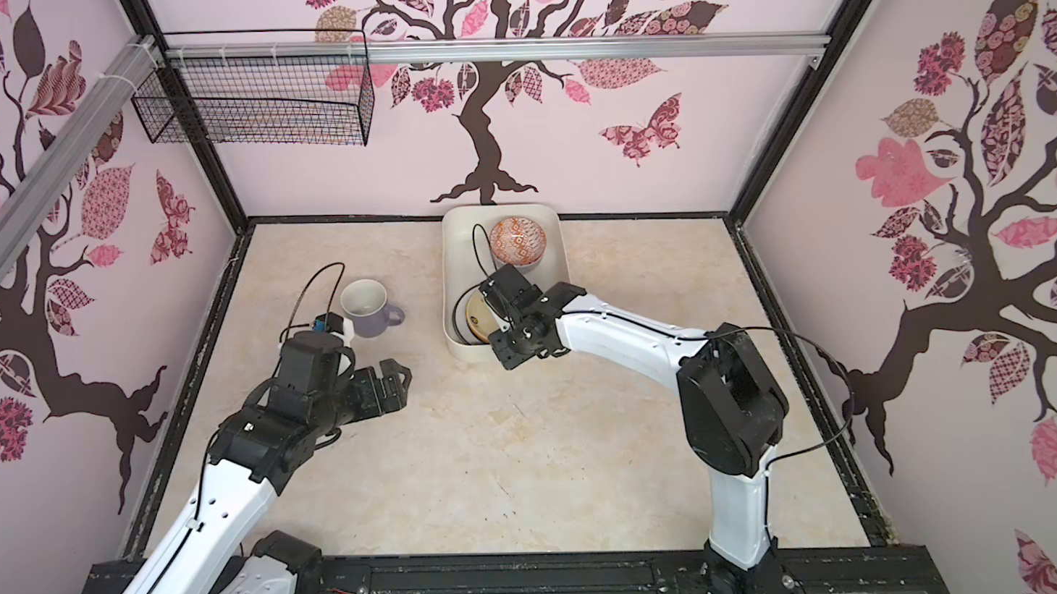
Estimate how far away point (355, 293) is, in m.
1.01
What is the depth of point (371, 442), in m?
0.91
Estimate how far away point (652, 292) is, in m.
1.10
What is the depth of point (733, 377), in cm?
56.6
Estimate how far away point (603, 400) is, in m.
0.94
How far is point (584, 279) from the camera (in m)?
1.13
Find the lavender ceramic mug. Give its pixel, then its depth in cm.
(365, 304), 105.1 cm
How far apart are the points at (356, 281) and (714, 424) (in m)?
0.69
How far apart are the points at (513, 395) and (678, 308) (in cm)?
40.0
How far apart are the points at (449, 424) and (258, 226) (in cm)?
66.7
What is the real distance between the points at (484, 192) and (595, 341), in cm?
66.9
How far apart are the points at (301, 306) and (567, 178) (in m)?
0.80
